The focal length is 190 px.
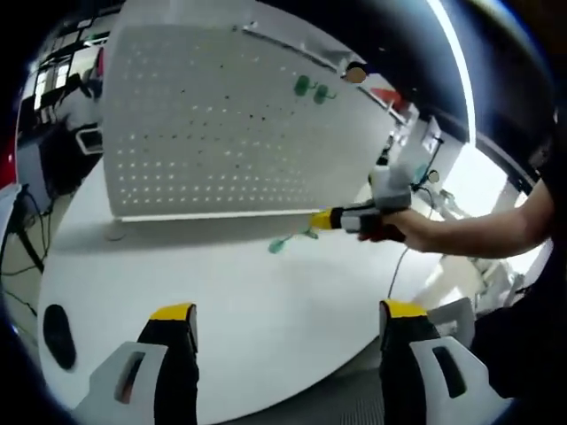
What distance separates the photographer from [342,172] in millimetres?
517

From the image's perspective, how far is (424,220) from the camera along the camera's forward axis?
0.24 m

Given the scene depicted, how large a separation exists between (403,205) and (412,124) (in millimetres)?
5290

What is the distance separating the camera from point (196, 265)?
295 mm

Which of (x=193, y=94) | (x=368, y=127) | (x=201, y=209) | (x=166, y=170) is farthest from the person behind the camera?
(x=368, y=127)

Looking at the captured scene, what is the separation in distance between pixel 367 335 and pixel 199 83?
1.712 feet

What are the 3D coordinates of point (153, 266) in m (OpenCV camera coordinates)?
(-0.225, 0.084, 0.255)

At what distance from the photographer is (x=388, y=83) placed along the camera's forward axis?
297.8cm

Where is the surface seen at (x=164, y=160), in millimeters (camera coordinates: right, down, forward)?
(-214, -98, 271)

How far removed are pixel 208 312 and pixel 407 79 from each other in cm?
444.0

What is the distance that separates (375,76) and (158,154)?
4326 millimetres

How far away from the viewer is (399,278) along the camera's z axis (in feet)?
1.47

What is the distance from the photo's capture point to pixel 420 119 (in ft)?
12.38

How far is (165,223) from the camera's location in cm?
33.6

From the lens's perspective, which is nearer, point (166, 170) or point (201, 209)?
point (166, 170)

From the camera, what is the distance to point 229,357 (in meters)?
0.19

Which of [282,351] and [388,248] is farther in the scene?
[388,248]
